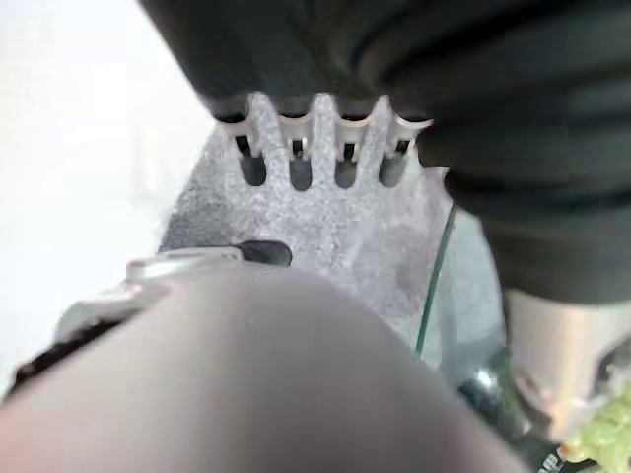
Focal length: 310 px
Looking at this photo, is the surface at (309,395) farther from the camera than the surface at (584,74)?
Yes
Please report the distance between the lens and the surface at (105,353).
Approximately 14.3 centimetres
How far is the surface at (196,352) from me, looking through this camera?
Approximately 14.5 centimetres
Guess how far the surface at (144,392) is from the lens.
Approximately 12.1 centimetres
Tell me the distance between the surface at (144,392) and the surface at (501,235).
Approximately 13.4 centimetres
